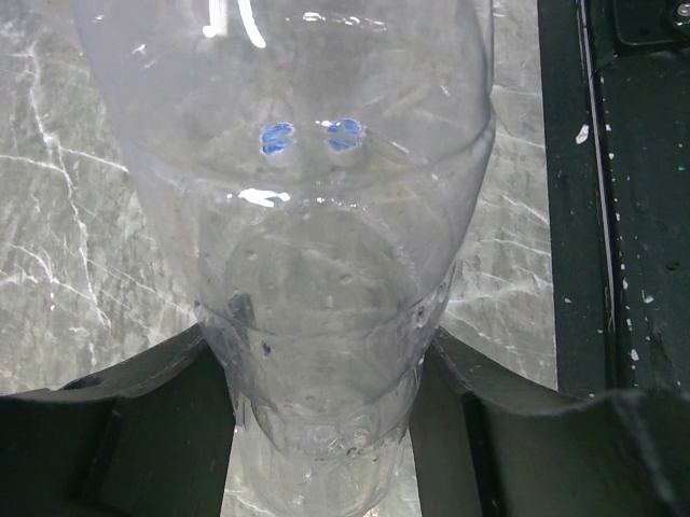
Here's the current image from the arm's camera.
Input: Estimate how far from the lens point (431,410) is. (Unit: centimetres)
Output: ~10.1 cm
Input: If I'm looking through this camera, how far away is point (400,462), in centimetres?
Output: ~23.0 cm
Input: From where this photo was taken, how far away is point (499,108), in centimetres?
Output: ~28.8 cm
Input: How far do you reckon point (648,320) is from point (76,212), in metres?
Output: ~0.418 m
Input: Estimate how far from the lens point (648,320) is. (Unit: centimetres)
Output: ~22.3 cm
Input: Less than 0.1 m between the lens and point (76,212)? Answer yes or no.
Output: no
